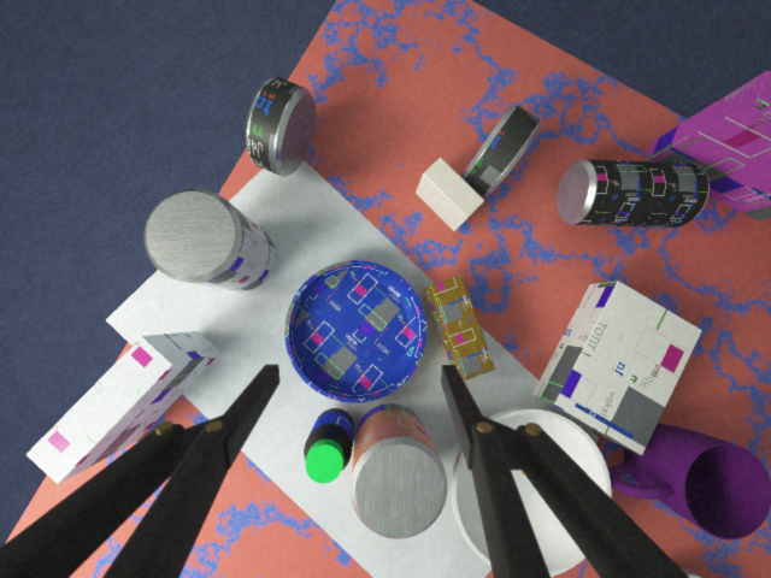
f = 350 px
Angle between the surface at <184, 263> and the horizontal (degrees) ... 0
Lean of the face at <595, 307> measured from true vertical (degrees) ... 0
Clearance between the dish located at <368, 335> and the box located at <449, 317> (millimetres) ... 11
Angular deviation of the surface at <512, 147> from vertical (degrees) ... 71
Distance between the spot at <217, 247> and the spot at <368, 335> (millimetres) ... 171
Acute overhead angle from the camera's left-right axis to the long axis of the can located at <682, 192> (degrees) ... 1
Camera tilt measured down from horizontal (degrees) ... 85
